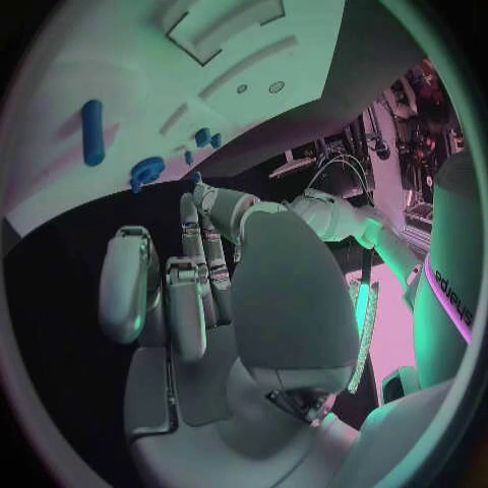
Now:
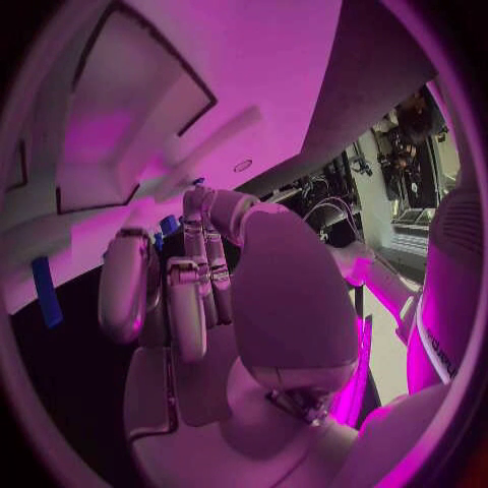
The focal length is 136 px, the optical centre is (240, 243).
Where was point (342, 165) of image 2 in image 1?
[358, 133]
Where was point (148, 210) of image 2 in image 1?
[192, 113]
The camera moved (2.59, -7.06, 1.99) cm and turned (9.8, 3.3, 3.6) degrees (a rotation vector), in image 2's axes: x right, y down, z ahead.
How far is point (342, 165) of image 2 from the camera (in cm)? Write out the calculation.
Same point in image 1: (358, 133)
Lens distortion: too large to triangulate
Depth by eye ≈ 44.9 cm
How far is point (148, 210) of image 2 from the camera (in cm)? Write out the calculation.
Same point in image 1: (192, 113)
Lens distortion: too large to triangulate
Depth by eye ≈ 12.6 cm
